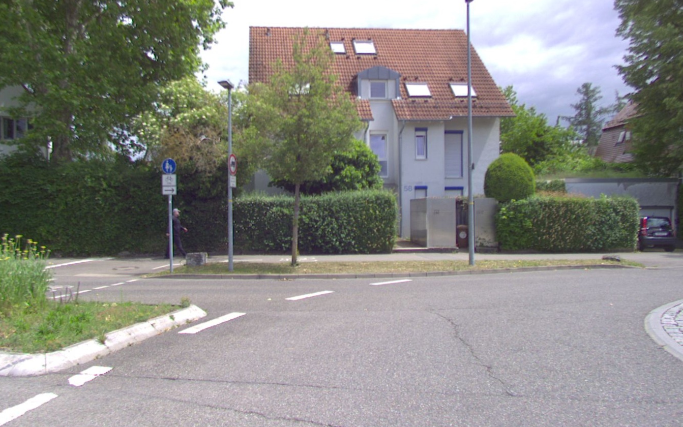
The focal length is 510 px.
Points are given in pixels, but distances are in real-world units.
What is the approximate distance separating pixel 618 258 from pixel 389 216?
769 cm

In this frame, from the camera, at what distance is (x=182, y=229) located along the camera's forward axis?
1829 cm

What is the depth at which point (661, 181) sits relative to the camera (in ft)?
89.3

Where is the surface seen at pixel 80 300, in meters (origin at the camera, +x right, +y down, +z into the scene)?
(-4.67, 1.51, 8.75)

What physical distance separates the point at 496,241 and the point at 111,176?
1497 centimetres

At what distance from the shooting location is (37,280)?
7554 millimetres

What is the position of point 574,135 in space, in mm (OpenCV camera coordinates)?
(18791, -6115, 42691)

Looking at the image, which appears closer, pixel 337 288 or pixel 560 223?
pixel 337 288

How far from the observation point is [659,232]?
72.0 feet

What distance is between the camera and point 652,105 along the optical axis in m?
24.8

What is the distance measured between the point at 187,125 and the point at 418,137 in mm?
11765

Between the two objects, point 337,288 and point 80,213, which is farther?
point 80,213

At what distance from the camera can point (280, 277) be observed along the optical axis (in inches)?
520

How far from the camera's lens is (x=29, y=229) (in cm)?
1735

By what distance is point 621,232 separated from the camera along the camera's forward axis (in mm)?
21092

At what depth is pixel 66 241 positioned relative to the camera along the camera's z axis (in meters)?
17.7

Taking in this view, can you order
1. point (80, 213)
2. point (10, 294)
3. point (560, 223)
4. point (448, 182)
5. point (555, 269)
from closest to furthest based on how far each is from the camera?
point (10, 294) < point (555, 269) < point (80, 213) < point (560, 223) < point (448, 182)

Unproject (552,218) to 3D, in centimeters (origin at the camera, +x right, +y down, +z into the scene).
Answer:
(811, 18, 2031)

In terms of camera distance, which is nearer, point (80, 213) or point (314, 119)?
point (314, 119)

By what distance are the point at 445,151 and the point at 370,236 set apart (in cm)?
834

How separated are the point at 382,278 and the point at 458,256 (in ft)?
21.0

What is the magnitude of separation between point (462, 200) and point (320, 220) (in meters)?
6.74

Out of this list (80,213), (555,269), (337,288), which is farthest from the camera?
(80,213)
